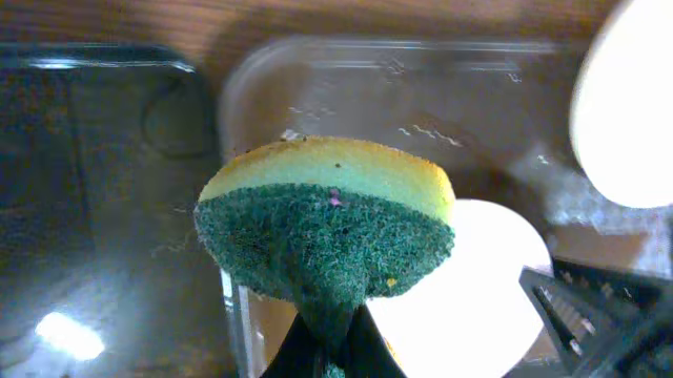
What depth would a depth sensor at the camera report for the surface at (29, 109)?
Answer: 18.4 centimeters
Camera-wise, the yellow-and-green sponge located at (327, 219) or the smeared plate located at (474, 274), which is closer?
Answer: The yellow-and-green sponge
distance from camera to the surface at (216, 69)?
Answer: 19.8 centimeters
